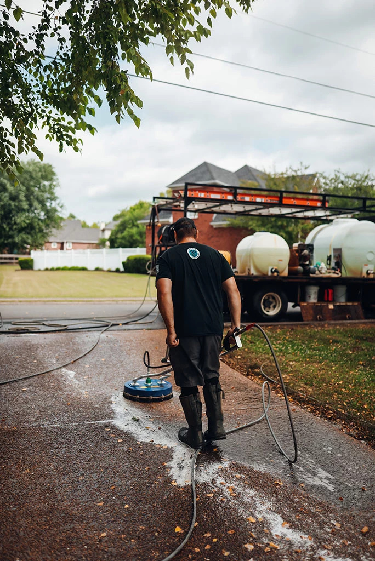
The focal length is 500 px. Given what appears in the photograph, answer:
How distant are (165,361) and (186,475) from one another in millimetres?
2248

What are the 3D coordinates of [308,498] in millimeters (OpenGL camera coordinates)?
(864, -1562, -3562)

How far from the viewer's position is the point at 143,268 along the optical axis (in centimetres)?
4106

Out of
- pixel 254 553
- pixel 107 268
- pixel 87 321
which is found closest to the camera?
pixel 254 553

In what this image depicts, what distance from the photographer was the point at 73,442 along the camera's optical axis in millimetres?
4535

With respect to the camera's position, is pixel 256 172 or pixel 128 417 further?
pixel 256 172

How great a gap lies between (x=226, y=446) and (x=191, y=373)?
0.84m

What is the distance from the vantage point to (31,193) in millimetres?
49469

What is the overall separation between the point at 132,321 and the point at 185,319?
827 cm

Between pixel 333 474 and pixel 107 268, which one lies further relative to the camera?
pixel 107 268

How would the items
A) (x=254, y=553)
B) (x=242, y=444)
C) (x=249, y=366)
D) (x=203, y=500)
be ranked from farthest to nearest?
1. (x=249, y=366)
2. (x=242, y=444)
3. (x=203, y=500)
4. (x=254, y=553)

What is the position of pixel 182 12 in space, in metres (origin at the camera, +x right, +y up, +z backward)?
(-0.06, 3.04, -5.65)

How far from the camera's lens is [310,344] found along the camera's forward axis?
9.66m

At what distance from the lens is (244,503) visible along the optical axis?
346cm

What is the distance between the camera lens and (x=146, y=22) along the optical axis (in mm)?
5609

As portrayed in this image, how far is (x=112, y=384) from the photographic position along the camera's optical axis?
6680mm

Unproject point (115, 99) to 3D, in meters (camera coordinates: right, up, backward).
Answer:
(-0.84, 2.11, -5.82)

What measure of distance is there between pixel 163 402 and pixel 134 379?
19.6 inches

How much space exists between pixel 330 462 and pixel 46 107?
5.65 meters

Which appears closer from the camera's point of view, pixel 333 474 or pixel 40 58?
pixel 333 474

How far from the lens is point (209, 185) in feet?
43.0

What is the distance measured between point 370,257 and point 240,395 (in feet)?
30.2

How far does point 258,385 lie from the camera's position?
684 cm
